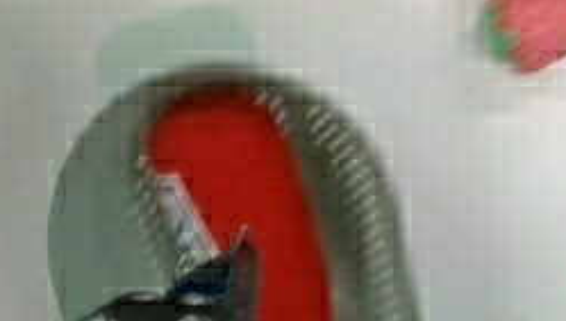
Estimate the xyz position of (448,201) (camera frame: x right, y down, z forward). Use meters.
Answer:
(0.089, 0.022, 0.377)

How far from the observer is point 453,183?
378 mm

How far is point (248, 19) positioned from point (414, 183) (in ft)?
0.410

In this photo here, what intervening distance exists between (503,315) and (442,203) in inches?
2.62

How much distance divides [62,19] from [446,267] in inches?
9.44

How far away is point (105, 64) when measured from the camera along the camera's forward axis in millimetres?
364

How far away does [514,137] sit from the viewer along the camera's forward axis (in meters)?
0.384

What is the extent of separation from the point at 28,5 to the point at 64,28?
22mm

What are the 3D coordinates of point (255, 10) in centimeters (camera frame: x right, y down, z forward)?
(-1.5, -8.1, 37.4)

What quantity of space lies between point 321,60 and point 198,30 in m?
0.068

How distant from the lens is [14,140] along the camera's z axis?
1.157 ft

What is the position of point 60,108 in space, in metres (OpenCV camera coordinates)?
(-0.114, -0.027, 0.358)

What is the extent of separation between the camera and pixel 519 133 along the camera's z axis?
38.4 centimetres

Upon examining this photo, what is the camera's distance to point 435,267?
14.70 inches

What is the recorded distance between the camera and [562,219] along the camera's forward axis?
0.383 m

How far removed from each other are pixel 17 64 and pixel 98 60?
40mm

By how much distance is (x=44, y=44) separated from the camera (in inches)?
14.18

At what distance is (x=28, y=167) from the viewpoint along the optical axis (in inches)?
13.89
